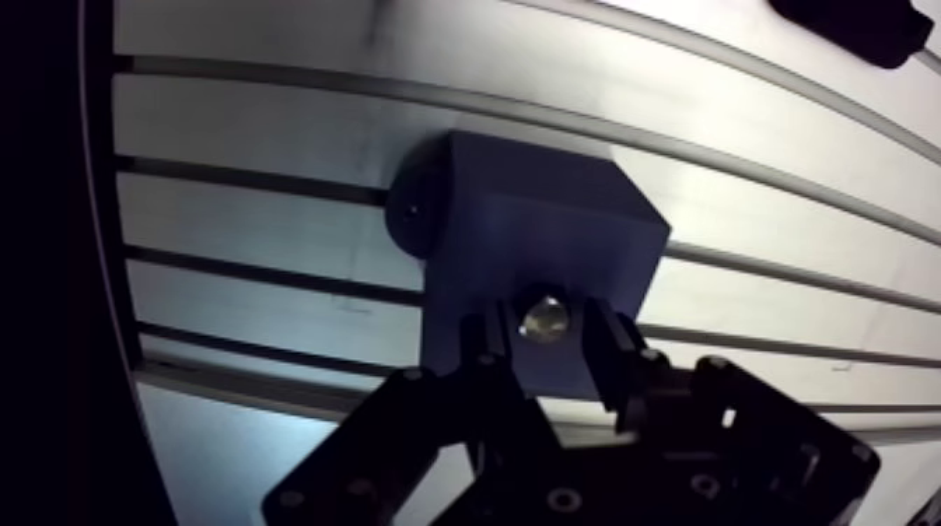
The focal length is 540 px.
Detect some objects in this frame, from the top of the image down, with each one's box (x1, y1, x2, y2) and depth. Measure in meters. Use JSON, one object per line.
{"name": "dark blue block", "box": [421, 132, 669, 400], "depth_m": 0.164}
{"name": "black plastic part", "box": [385, 134, 452, 260], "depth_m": 0.226}
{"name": "round metal peg", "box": [518, 295, 570, 344], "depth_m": 0.173}

